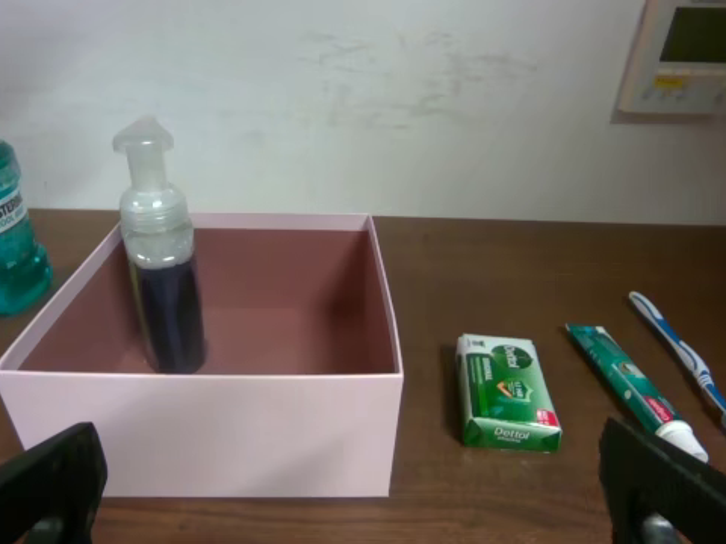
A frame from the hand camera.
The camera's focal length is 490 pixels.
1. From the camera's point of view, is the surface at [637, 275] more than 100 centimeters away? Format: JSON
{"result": false}
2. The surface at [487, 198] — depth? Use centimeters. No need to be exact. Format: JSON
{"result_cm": 63}
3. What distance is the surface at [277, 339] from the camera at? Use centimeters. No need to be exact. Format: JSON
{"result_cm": 40}
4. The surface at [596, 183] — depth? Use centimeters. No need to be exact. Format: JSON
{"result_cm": 62}
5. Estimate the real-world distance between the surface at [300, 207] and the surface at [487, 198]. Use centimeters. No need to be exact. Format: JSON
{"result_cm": 24}
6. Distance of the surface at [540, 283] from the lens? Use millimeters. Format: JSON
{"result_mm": 503}
